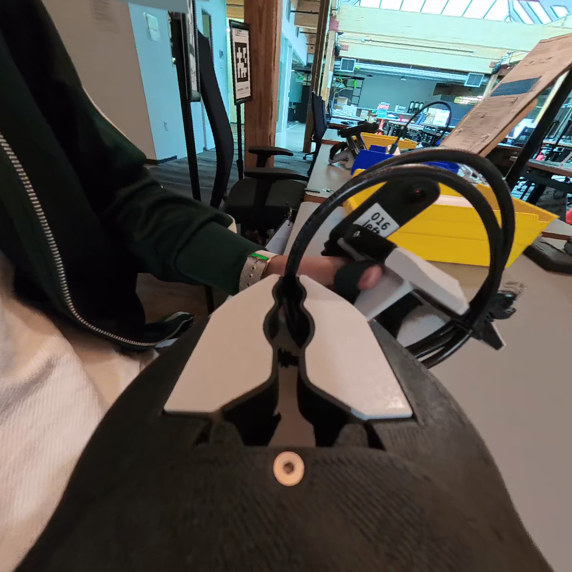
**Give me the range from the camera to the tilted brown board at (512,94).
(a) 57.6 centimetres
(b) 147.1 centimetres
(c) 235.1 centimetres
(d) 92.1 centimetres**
(d)

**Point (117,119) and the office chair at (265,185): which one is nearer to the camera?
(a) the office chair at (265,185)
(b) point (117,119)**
(a)

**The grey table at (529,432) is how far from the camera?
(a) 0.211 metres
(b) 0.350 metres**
(a)

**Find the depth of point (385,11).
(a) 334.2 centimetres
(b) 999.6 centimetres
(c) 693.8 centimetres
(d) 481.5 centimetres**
(d)

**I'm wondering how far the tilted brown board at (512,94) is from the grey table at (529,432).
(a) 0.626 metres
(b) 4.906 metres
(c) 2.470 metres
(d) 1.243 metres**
(d)

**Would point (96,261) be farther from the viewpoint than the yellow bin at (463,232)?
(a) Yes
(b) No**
(b)

